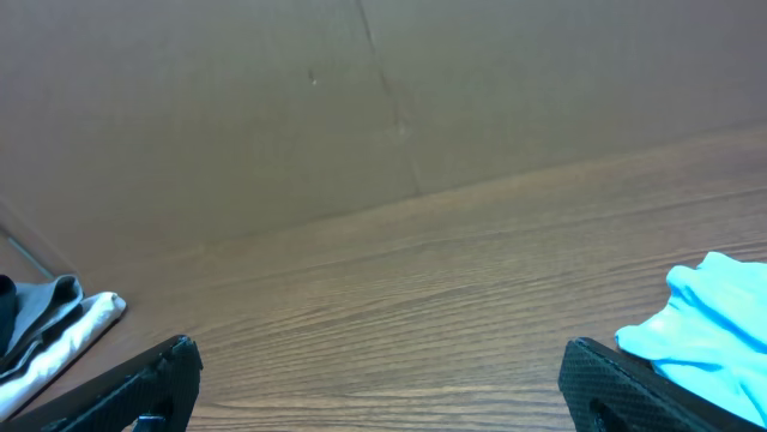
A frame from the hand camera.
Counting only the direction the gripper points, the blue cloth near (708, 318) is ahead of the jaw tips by 14.6 cm.
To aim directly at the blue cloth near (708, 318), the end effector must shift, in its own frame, down.
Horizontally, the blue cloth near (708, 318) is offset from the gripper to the right.
